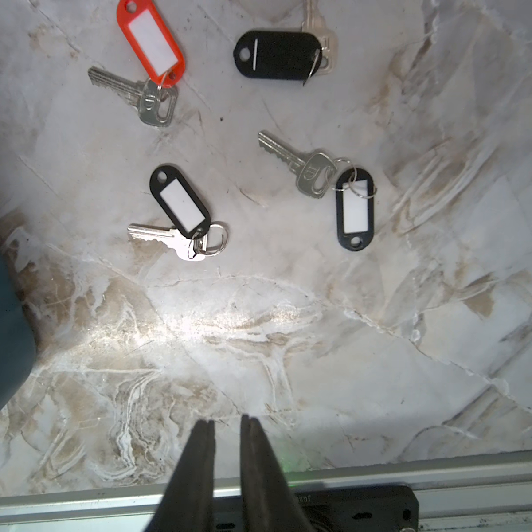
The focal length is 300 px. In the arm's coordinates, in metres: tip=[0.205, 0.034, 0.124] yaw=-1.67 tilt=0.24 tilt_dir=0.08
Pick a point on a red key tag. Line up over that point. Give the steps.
Red key tag: pixel (144, 28)
Going straight down, the gripper lands at: (238, 302)
Gap right in the image ≈ -0.054 m
Gap up in the image ≈ 0.153 m
Image right, in the arm's axes = (cos(yaw), sin(yaw)) = (cos(-1.67), sin(-1.67)) = (-0.099, -0.995)
Image up, in the arm's axes = (-sin(yaw), cos(yaw)) = (0.995, -0.099)
Move = gap right × image right + gap up × image up = -0.054 × (-0.099, -0.995) + 0.153 × (0.995, -0.099) = (0.158, 0.039) m
Goal = tip + move = (0.205, 0.034) + (0.158, 0.039) = (0.363, 0.073) m
Distance to move = √(0.158² + 0.039²) = 0.163 m
Already lined up (within 0.02 m)? 0.163 ≥ 0.02, so no
